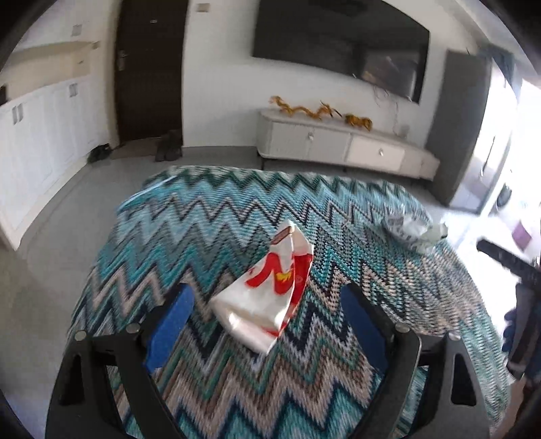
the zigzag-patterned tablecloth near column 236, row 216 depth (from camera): 11 inches
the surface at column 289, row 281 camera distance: 7 inches
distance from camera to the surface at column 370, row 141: 53 inches
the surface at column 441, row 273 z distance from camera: 10 inches
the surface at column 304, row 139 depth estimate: 51 inches
